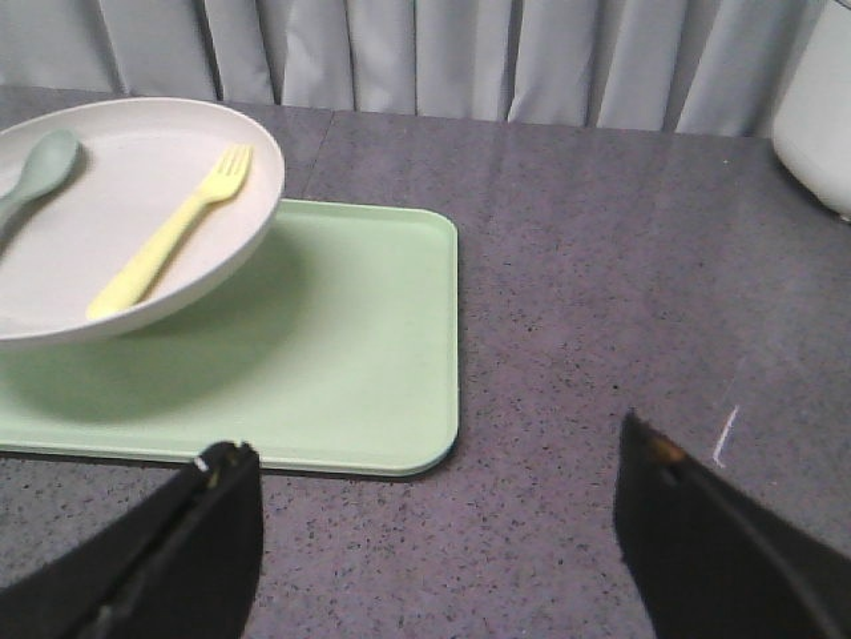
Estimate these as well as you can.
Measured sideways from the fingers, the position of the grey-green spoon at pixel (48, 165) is 252 millimeters to the left.
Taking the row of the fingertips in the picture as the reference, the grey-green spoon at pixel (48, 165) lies above it.
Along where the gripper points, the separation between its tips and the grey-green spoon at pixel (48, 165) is 342 millimeters.
